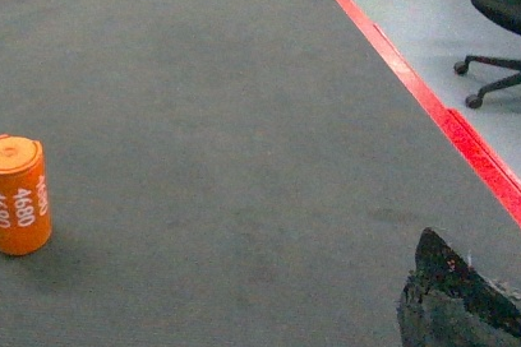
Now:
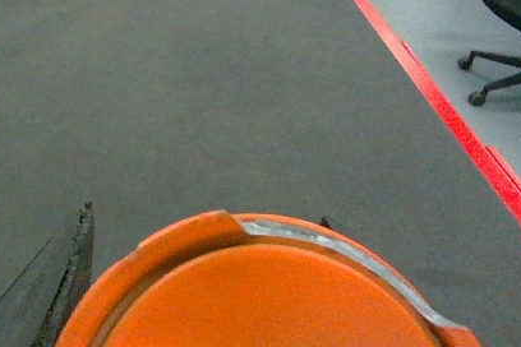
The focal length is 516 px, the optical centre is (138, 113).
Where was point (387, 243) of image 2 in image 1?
[343, 189]
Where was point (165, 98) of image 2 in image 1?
[138, 76]
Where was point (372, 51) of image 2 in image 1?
[343, 33]
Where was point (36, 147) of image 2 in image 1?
[10, 117]
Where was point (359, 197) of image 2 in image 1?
[319, 152]
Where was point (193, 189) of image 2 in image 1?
[158, 148]
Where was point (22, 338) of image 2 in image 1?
on the gripper
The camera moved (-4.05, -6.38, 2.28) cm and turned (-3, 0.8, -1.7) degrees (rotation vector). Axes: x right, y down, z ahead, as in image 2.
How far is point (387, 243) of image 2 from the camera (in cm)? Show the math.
In image 1: (343, 189)
Lens distortion: small
With the camera's turn undone = (343, 189) rotated by (3, -0.8, 1.7) degrees = (331, 167)
Parallax in y = 167 - 243 = -76 px
Pixels from centre = 167 - 113 = 54 px
Depth = (focal length · move down - pixels from centre · move ahead) / parallax = (516 · (-6.38) - 54 · 2.28) / (-76) = (-3292.08 - 123.12) / (-76) = -3415.2 / (-76) = 44.9 cm
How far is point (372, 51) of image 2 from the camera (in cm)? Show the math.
In image 1: (343, 33)
Lens distortion: small
With the camera's turn undone = (343, 33) rotated by (3, -0.8, 1.7) degrees = (339, 12)
Parallax in y = 12 - 51 = -39 px
Pixels from centre = 12 - 113 = -101 px
Depth = (focal length · move down - pixels from centre · move ahead) / parallax = (516 · (-6.38) - (-101) · 2.28) / (-39) = (-3292.08 - (-230.28)) / (-39) = -3061.8 / (-39) = 78.5 cm
